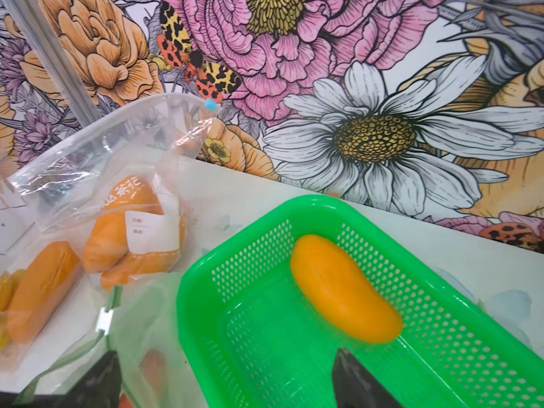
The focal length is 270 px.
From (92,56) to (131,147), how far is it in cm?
33.7

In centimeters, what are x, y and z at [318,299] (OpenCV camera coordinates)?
(5.3, 11.1, 35.3)

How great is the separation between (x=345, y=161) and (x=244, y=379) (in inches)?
12.79

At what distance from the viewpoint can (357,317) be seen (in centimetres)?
33.5

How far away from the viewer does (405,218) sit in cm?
48.1

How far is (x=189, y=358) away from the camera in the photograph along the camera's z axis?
0.27 metres

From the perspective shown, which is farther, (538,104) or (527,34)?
(538,104)

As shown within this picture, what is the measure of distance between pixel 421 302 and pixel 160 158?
13.24 inches

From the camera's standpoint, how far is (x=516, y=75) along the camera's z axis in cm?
31.0

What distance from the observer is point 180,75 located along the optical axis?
17.44 inches

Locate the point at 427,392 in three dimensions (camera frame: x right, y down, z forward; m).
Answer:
(0.168, 0.195, 0.335)

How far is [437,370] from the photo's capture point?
344mm

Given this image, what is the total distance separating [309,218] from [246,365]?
0.20 metres

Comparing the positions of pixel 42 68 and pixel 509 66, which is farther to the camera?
pixel 42 68

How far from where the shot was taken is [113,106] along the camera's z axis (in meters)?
0.57

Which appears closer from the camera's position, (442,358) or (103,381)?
(103,381)

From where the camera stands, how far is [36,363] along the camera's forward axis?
344mm

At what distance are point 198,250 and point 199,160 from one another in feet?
0.68

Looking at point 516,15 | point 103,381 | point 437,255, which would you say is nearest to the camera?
point 103,381

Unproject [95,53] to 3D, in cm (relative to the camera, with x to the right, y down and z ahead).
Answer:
(-34.0, -26.9, 47.2)

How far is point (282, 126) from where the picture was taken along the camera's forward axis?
1.463 ft

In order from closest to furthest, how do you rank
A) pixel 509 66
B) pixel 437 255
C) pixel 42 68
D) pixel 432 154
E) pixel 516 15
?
pixel 516 15 → pixel 509 66 → pixel 432 154 → pixel 437 255 → pixel 42 68

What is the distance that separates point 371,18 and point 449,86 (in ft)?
0.36
